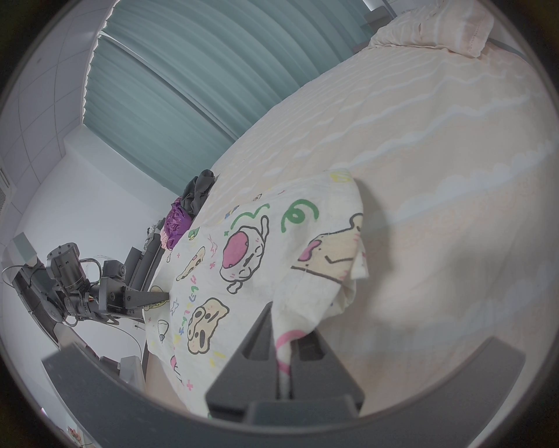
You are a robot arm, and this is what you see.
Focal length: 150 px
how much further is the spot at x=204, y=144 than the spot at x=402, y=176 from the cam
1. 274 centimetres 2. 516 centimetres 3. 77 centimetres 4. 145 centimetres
4. 145 centimetres
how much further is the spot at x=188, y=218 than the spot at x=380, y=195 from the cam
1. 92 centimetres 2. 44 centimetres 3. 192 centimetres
2. 44 centimetres
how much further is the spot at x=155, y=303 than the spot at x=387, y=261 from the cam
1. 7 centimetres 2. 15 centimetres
1. 7 centimetres
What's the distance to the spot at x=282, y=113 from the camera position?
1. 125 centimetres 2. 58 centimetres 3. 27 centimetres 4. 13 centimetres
2. 58 centimetres
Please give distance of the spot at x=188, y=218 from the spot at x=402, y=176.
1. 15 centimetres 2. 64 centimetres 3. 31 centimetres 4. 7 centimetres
2. 64 centimetres
